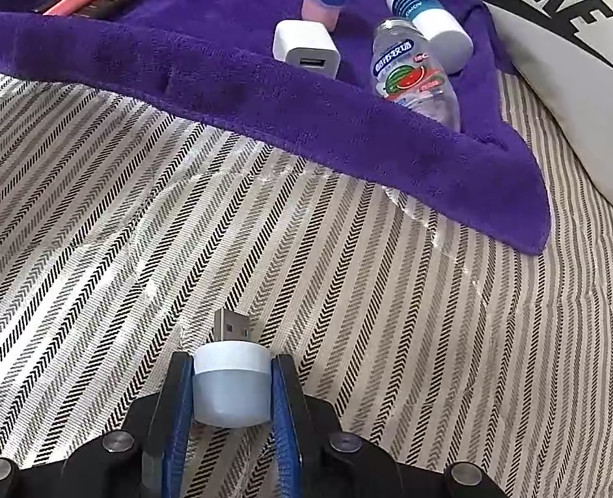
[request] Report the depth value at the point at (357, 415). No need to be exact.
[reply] That's 12 centimetres.
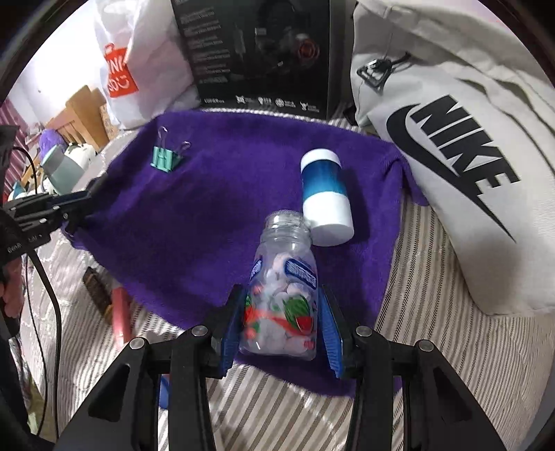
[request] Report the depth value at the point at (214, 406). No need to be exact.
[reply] That's 12 centimetres.
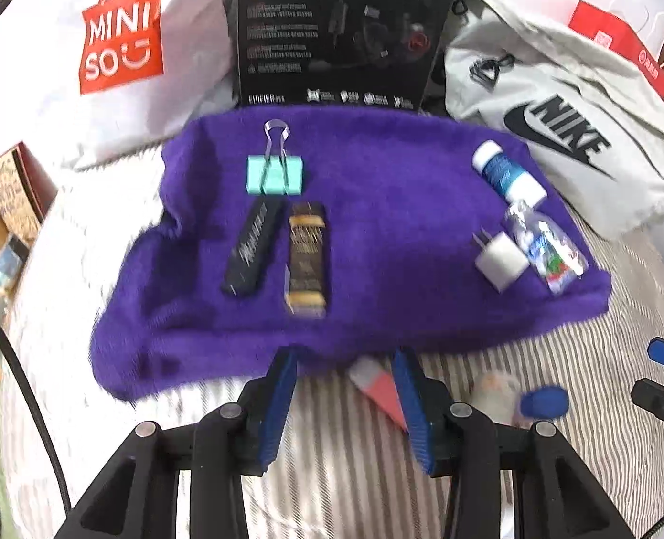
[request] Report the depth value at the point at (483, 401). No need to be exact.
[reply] That's 13 centimetres.
